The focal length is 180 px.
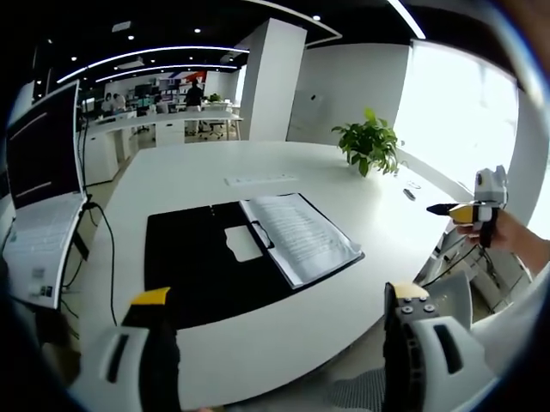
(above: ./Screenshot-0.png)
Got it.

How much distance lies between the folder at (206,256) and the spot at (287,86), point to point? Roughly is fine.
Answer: 3.1 m
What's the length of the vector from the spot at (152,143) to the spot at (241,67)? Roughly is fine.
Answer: 4.5 m
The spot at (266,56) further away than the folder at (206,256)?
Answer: Yes
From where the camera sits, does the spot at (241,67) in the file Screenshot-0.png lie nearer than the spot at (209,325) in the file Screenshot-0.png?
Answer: No
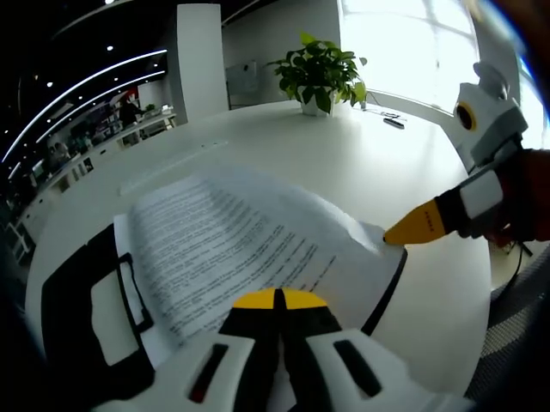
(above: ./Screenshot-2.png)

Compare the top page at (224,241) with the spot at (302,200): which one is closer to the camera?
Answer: The top page at (224,241)
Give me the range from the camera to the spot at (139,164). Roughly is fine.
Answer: 0.4 m
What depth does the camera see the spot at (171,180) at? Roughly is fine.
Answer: 0.3 m
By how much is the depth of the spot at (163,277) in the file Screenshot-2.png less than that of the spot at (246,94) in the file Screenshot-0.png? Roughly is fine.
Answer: 2.5 m
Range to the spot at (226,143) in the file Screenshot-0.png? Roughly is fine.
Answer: 1.0 m
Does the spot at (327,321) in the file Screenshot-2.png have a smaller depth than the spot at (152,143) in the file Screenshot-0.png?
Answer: Yes
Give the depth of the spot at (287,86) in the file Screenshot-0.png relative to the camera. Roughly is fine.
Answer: 2.6 m
